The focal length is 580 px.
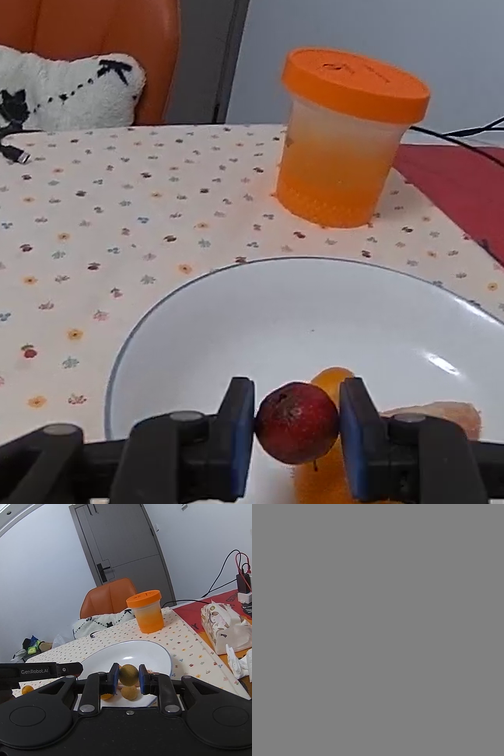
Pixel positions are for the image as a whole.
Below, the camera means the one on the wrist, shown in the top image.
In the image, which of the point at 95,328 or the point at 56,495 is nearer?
the point at 56,495

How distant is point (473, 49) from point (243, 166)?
0.731 metres

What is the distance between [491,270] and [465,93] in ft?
2.428

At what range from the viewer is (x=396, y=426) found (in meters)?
0.109

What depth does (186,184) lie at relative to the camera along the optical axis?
420mm

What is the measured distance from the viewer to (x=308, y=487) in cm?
19.5

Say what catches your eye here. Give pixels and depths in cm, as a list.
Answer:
- orange leather chair (50, 0): 78.8 cm

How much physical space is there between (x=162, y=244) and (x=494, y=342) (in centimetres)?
19.9

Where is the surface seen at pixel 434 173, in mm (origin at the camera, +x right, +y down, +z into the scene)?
(171, -74, 523)

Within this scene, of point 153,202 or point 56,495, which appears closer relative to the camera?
point 56,495

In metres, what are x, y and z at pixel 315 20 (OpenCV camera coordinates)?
(0.155, -0.597, 1.401)

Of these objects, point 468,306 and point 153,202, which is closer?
point 468,306

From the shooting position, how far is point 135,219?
36.7 centimetres

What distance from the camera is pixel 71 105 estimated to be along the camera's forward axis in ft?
2.353

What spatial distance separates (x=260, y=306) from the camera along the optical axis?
0.901ft

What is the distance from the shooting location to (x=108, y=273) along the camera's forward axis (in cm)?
31.7

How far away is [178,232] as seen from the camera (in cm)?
36.4

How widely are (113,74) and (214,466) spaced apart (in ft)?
2.329
